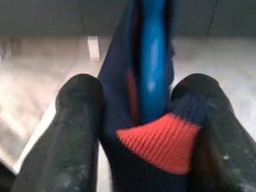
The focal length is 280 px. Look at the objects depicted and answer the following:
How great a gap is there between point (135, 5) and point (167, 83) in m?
0.025

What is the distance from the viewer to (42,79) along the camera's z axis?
1002 millimetres

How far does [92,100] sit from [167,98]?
22 millimetres

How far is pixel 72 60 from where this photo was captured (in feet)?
3.455

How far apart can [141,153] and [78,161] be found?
0.017m

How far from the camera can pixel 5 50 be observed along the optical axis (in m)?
1.043

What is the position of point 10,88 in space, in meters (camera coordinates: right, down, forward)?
(-0.421, -0.027, 0.969)

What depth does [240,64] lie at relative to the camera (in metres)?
1.032

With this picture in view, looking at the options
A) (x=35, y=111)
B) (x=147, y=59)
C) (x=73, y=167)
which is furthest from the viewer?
(x=35, y=111)

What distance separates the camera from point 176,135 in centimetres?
6.7

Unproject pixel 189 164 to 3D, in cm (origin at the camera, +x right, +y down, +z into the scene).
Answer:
(1.5, 1.7, 7.0)

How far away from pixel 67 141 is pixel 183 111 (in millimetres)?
29

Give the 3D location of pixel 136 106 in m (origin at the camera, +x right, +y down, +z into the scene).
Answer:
(0.002, 0.003, 0.084)

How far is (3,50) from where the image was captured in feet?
3.397

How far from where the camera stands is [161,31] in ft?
0.262

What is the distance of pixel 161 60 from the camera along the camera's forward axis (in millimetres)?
80

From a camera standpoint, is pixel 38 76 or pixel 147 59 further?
pixel 38 76

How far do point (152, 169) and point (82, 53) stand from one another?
1034 millimetres

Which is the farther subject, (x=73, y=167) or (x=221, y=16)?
(x=221, y=16)

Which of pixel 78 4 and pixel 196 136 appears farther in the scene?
pixel 78 4

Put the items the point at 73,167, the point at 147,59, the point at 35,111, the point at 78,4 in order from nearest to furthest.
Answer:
the point at 73,167 < the point at 147,59 < the point at 78,4 < the point at 35,111

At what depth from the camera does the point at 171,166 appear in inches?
2.75
